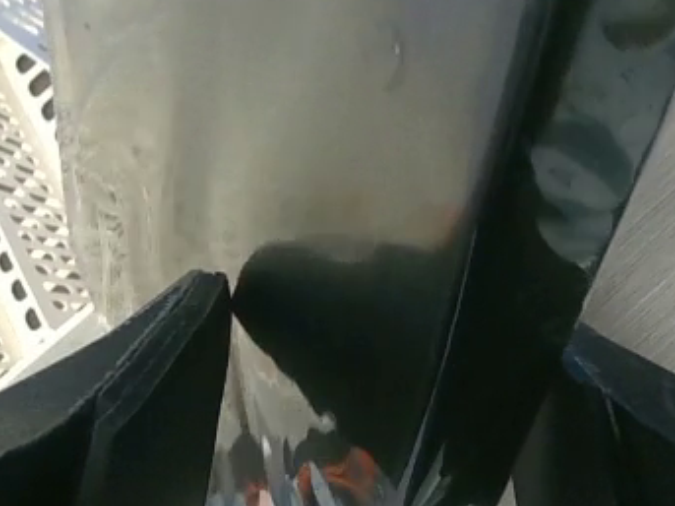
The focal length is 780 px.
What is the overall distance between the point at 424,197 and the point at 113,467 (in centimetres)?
4.7

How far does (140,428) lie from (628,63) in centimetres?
6.9

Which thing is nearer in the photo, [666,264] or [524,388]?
[524,388]

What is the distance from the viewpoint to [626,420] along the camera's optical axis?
7.8 cm

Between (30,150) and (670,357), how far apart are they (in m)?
0.42

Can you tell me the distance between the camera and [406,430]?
0.10 m

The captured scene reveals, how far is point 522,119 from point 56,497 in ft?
0.19

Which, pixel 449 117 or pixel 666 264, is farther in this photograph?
pixel 666 264

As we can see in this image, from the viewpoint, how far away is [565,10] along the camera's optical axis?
0.07 meters

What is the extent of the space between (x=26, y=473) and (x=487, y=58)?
0.06 m

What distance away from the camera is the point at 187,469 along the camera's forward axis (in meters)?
0.12

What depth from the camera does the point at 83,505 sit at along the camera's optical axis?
7.8 centimetres

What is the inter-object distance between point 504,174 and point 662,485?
34 mm

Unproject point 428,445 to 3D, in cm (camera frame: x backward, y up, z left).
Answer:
(-10.2, -2.5, -1.2)

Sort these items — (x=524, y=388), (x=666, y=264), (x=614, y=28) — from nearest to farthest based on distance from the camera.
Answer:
(x=614, y=28), (x=524, y=388), (x=666, y=264)

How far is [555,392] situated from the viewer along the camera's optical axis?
0.322 ft

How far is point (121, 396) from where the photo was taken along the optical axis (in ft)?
0.30

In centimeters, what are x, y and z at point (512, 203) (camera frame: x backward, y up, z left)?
(-8.3, 0.5, -1.9)

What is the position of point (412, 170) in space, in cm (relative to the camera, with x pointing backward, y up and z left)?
(-9.6, 1.0, -0.9)

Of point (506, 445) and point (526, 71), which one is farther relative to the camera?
point (506, 445)

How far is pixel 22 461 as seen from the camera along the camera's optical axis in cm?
6.5

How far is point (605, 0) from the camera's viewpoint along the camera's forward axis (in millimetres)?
69

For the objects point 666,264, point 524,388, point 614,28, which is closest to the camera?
point 614,28
